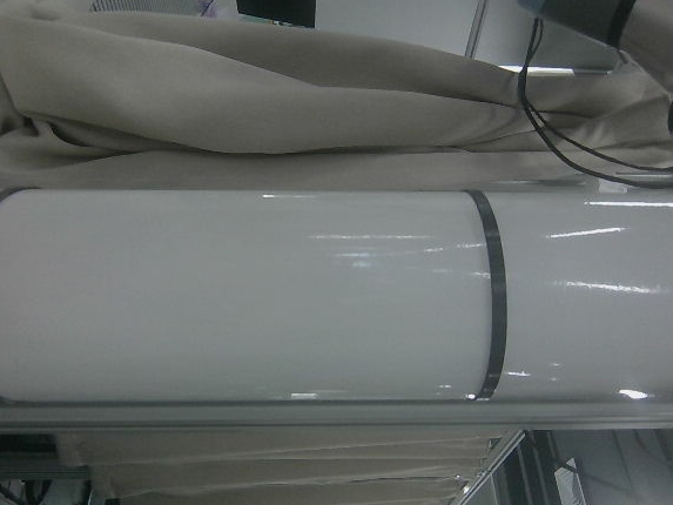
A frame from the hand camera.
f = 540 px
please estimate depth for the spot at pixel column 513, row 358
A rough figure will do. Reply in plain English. In camera coordinates, the spot at pixel column 513, row 358 has a depth of 11 inches.
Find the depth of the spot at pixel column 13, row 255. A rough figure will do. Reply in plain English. Along the camera's viewing axis, the spot at pixel column 13, row 255 is 10 inches out.
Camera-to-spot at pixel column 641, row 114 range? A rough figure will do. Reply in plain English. The estimated depth of the spot at pixel column 641, row 114 from the camera is 27 inches.
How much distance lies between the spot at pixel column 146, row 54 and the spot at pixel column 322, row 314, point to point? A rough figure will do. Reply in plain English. The distance from the spot at pixel column 146, row 54 to the spot at pixel column 322, row 314 is 17 inches.
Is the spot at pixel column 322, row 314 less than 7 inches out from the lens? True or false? False.
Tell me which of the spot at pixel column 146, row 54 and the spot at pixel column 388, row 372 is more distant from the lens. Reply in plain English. When the spot at pixel column 146, row 54 and the spot at pixel column 388, row 372 are compared by camera distance, the farther is the spot at pixel column 146, row 54.
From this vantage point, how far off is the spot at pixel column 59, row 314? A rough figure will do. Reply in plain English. The camera depth at the spot at pixel column 59, row 314 is 10 inches.
